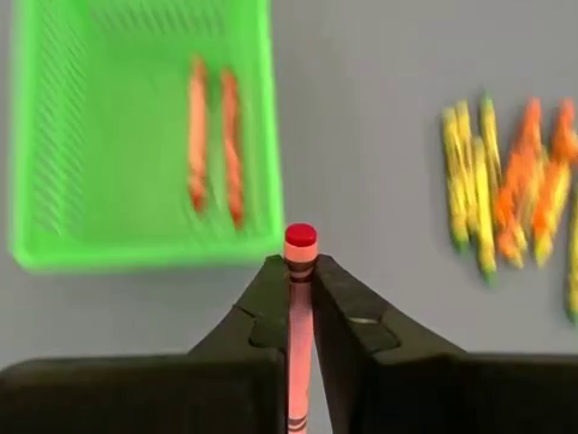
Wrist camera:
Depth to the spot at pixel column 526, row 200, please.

About 10.1 inches.

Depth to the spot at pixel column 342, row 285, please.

About 3.4 inches.

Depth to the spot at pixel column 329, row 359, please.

About 3.4 inches.

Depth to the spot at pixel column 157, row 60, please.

About 9.0 inches.

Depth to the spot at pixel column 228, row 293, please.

About 8.6 inches.

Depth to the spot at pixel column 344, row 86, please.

About 10.0 inches.

